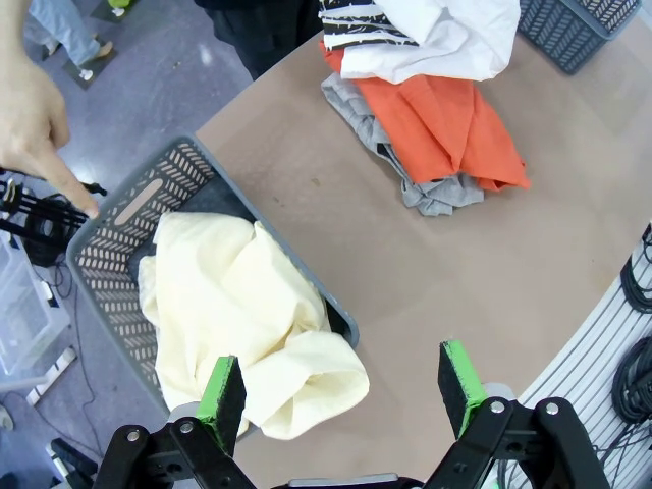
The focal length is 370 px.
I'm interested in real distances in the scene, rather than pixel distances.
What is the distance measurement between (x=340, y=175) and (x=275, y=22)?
1.625 feet

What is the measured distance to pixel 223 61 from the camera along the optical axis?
4.979 ft

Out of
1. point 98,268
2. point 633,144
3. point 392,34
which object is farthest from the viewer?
point 633,144

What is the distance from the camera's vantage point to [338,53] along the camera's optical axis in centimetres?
42.7

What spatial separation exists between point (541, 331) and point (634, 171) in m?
0.323

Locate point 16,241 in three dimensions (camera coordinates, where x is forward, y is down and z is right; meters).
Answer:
(1.440, -0.017, -1.602)

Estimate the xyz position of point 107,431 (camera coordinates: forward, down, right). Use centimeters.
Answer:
(133.5, 85.6, -99.8)

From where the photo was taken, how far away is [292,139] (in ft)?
1.646

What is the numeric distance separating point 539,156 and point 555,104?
0.106 m

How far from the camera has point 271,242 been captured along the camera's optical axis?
36.5 centimetres

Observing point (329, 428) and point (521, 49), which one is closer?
point (329, 428)

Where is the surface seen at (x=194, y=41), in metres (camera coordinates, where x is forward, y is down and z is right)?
(1.559, -1.011, -0.648)

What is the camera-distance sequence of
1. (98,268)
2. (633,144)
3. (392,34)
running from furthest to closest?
(633,144), (98,268), (392,34)

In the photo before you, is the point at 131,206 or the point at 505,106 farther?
the point at 505,106

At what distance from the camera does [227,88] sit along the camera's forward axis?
149.3 centimetres

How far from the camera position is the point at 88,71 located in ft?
5.228

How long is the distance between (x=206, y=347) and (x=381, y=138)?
1.061 feet

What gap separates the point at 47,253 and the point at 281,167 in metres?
1.616

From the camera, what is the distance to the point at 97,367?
4.531 ft

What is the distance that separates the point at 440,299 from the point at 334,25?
14.71 inches

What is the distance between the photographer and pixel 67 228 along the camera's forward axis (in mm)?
1501

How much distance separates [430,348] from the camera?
1.467ft

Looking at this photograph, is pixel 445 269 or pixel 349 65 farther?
pixel 445 269
